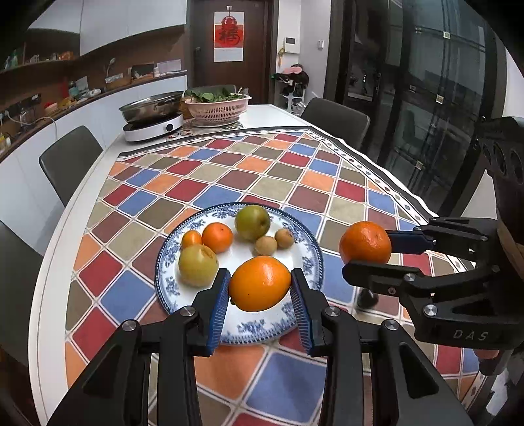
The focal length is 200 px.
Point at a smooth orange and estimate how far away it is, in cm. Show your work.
Location: (261, 281)
Opposite edges: (234, 303), (283, 264)
Span in pixels = √((283 − 234)² + (303 − 264)²) = 63 px
True span ≈ 3.5 cm
Depth = focal length × true span / span in pixels = 200 × 3.5 / 63 = 11.1 cm
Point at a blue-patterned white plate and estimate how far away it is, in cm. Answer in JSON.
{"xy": [242, 327], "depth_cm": 19.0}
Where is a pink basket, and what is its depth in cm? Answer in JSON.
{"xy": [222, 111], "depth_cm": 61.8}
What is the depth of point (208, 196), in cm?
36.6
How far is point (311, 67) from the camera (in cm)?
160.0
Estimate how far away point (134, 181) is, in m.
0.409
